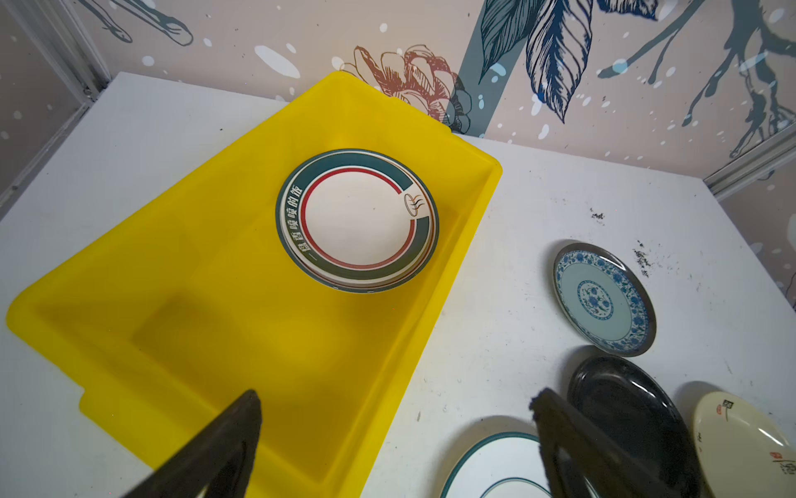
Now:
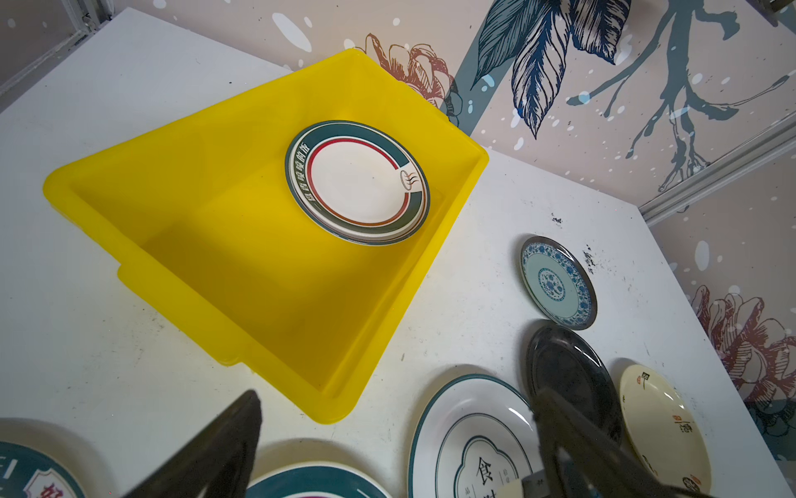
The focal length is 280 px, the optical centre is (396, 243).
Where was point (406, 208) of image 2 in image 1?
[412, 239]
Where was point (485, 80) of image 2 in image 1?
[495, 69]
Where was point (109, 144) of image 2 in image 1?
[106, 223]
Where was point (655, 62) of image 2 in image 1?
[713, 6]
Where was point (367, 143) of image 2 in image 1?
[365, 169]
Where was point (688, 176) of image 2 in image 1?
[771, 134]
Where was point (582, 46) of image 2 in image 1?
[611, 7]
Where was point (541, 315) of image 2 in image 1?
[584, 341]
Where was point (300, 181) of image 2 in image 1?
[292, 230]
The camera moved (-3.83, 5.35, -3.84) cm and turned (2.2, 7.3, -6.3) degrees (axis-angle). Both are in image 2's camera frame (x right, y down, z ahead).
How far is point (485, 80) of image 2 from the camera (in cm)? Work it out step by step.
In image 1: (495, 69)
Lens distortion: small, but non-square pixels can throw off triangulation
Depth by eye ≈ 51.2 cm
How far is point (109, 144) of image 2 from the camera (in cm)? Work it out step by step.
In image 1: (106, 223)
Lens distortion: small
With the camera's turn undone = (106, 223) rotated by (-2.2, -7.3, 6.3) degrees = (26, 193)
Shift in x = 26 - 109 = -83 px
Pixels from centre = 26 - 396 = -370 px
Depth = (focal length · move right - pixels from centre · move ahead) / shift = (280 · (-3.83) - (-370) · (-3.84)) / (-83) = (-1072.4 - 1420.8) / (-83) = -2493.2 / (-83) = 30.0 cm
